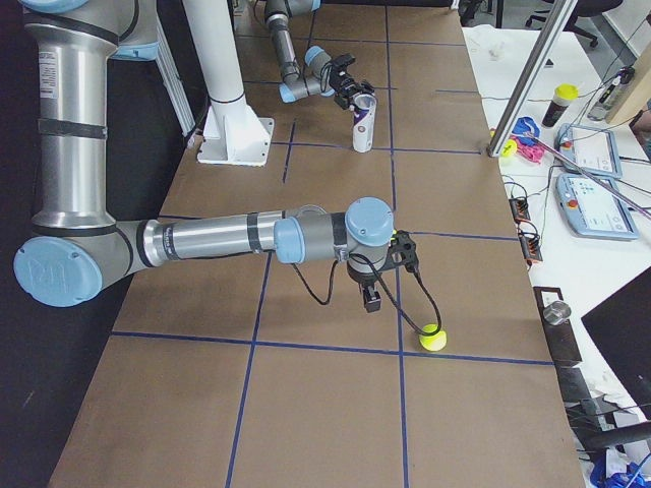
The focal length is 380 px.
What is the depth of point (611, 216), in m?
1.387
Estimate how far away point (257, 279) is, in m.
1.129
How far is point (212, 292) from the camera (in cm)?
110.7
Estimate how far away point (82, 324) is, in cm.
106.4
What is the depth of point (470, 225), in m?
1.259
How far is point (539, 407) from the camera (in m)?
0.929
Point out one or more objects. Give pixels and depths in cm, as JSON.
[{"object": "aluminium frame post", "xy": [556, 27], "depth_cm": 103.8}, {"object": "black monitor", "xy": [617, 326], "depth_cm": 89.7}, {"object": "orange black connector board", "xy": [529, 238], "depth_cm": 129.9}, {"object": "pink and blue toy pile", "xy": [529, 143], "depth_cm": 160.5}, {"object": "yellow ball among toys", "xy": [509, 148], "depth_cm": 154.7}, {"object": "dark bottle yellow lid", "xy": [564, 93], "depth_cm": 156.0}]
